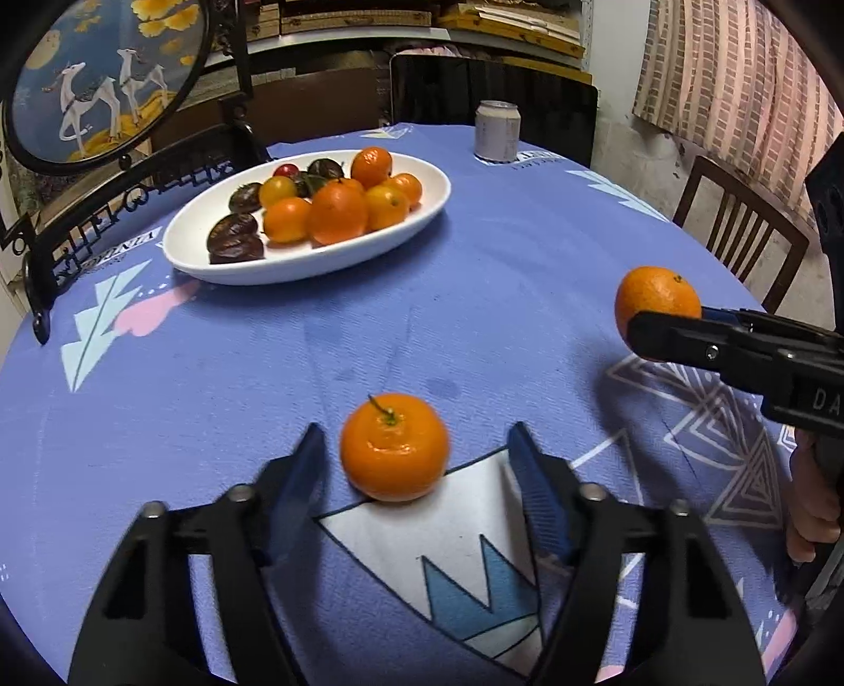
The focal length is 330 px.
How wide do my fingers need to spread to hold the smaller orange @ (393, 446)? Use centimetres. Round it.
I'd estimate 4 centimetres.
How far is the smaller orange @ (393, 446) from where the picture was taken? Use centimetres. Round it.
It's roughly 10 centimetres from the lens.
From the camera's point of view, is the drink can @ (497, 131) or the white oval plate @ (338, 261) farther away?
The drink can, by depth.
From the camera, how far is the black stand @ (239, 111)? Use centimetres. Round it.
The depth is 32 centimetres.
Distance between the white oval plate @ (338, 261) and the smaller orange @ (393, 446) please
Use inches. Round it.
5 inches or so.
